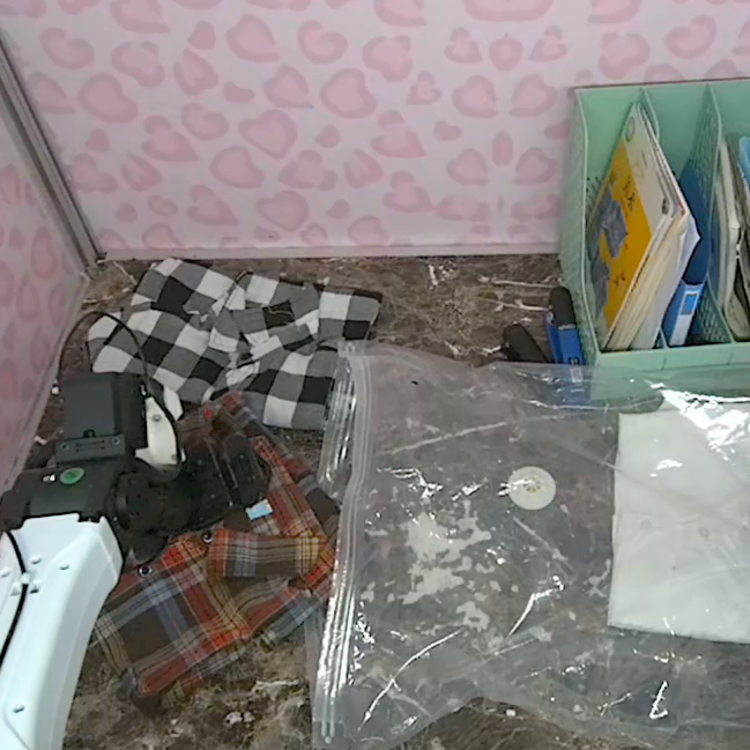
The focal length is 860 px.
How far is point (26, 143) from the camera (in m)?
1.08
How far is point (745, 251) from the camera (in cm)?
93.4
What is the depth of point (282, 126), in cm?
111.4
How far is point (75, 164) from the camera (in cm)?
116.2
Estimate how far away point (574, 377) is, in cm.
105.2
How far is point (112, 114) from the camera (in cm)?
109.4
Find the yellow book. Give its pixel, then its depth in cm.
(643, 231), 95.7 cm
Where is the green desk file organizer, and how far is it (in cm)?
(703, 228), 89.4 cm
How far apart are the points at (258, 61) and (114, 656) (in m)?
0.68
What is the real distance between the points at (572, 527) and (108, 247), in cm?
78.7
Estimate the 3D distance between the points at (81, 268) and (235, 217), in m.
0.24
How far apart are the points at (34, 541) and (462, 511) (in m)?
0.53
